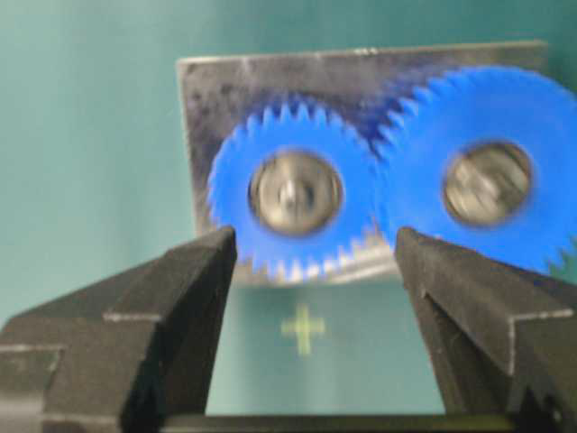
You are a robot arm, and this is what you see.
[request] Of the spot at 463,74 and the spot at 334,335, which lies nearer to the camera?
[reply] The spot at 463,74.
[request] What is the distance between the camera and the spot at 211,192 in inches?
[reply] 8.4 inches.
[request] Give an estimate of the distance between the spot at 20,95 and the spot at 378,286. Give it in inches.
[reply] 7.4 inches.
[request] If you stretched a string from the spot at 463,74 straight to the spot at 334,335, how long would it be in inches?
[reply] 5.9 inches.
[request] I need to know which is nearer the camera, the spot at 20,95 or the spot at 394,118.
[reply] The spot at 394,118.
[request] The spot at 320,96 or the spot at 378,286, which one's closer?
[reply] The spot at 320,96.
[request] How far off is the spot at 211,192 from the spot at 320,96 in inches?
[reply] 2.6 inches.
